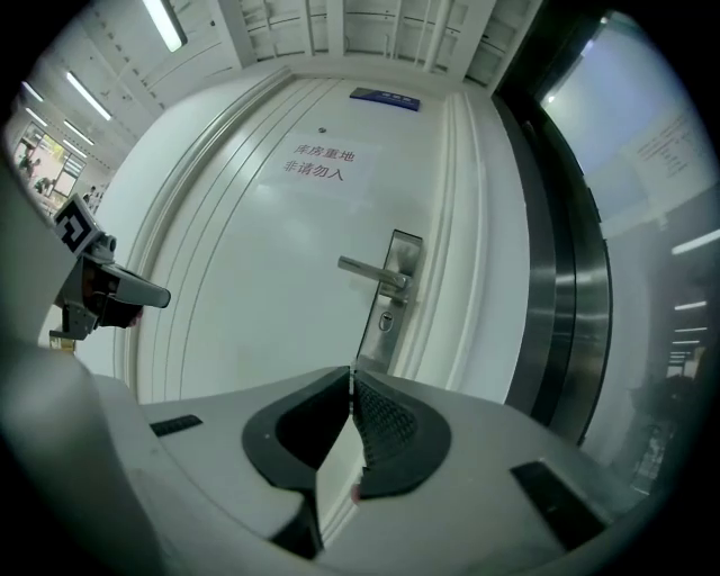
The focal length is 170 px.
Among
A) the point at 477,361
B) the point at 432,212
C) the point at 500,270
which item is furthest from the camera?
the point at 432,212

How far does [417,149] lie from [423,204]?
0.227 m

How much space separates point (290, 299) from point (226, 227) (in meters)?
0.281

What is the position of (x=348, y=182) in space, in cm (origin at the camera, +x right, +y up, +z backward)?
(-2.9, 27.3, -40.2)

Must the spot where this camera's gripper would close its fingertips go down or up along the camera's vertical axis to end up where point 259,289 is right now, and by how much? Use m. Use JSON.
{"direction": "up", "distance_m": 0.047}

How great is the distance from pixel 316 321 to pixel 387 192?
0.357 metres

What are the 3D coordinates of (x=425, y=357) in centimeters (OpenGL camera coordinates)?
(12.7, -13.4, -29.9)

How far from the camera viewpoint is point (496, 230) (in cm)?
35.1

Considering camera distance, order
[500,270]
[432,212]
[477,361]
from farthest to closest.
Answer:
1. [432,212]
2. [500,270]
3. [477,361]

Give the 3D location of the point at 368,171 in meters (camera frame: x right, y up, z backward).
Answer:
(0.025, 0.316, -0.411)

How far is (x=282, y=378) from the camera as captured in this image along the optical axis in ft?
1.049

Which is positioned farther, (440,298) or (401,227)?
(401,227)

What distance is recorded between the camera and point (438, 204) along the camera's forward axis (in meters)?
0.383

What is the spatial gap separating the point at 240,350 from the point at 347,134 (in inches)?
26.98

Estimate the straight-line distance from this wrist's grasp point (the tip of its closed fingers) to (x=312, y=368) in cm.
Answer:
26.5

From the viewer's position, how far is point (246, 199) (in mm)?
389

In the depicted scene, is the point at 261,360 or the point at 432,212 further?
the point at 432,212

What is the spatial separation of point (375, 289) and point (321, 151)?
44.1 centimetres

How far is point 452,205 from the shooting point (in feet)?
1.170

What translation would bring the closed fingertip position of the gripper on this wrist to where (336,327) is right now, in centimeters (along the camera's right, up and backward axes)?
(-3.9, -3.1, -23.7)

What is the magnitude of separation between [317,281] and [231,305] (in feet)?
0.717

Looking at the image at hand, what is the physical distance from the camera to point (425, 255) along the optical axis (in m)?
0.368

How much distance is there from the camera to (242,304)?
0.344m

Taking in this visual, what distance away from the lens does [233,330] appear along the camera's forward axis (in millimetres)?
333

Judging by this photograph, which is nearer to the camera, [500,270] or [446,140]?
[500,270]

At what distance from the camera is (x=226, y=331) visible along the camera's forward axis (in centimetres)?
33.2

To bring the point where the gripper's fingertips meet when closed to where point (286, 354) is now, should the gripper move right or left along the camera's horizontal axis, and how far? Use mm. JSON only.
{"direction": "left", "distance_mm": 147}
